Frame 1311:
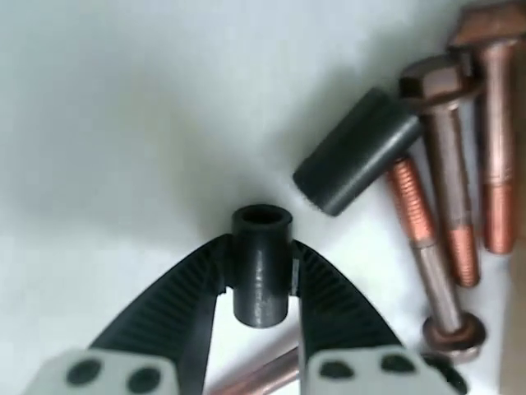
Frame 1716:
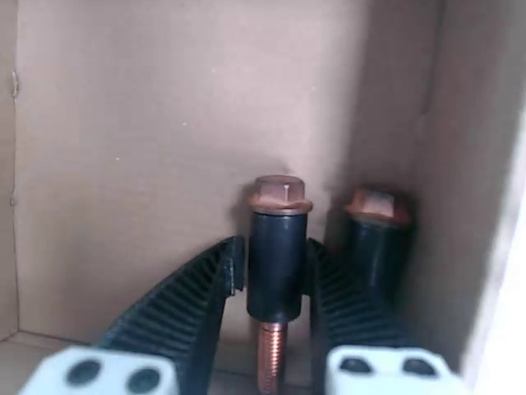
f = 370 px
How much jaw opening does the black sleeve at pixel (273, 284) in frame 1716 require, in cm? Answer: 1.9 cm
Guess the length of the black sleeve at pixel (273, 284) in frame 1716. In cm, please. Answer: 3.5 cm
